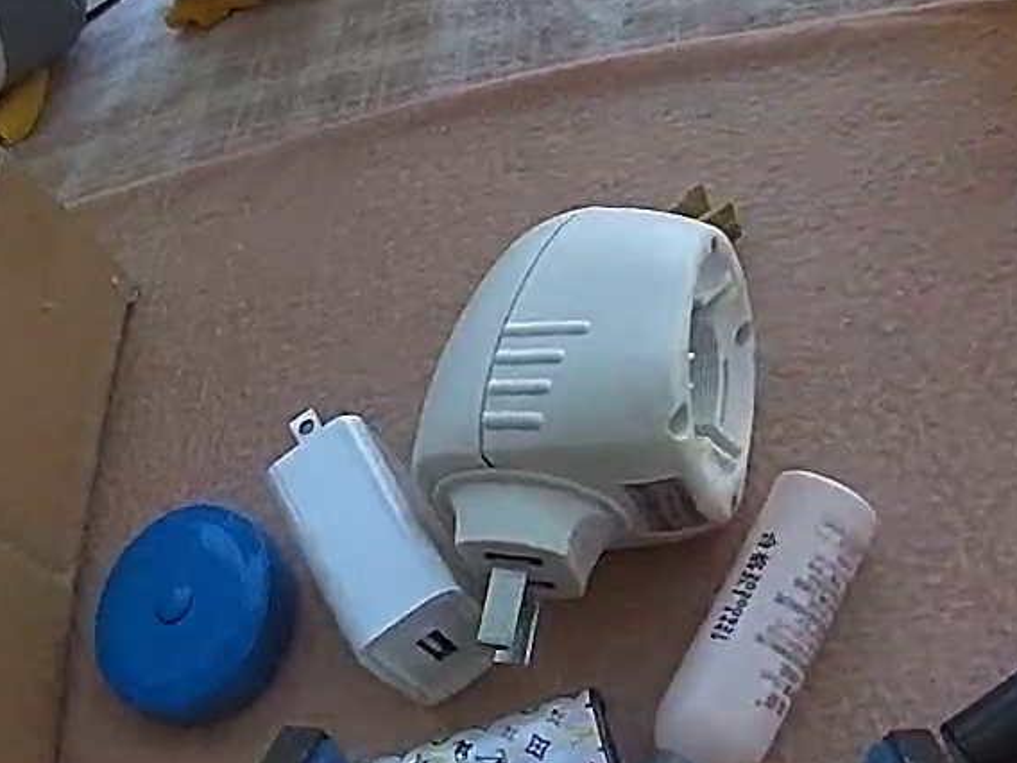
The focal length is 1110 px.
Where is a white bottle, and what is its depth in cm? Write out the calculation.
Location: (810, 534)
Edges: (692, 643), (794, 695)
Apparent size = √((794 − 692)² + (695 − 643)²) = 114 px
Real size ≈ 1.9 cm
Distance from the camera = focal length × real size / apparent size = 1110 × 1.9 / 114 = 18.5 cm
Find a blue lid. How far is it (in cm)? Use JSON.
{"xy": [194, 631], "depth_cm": 22.3}
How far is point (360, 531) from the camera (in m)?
0.197
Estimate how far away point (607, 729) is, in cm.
20.0
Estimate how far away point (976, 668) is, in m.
0.186
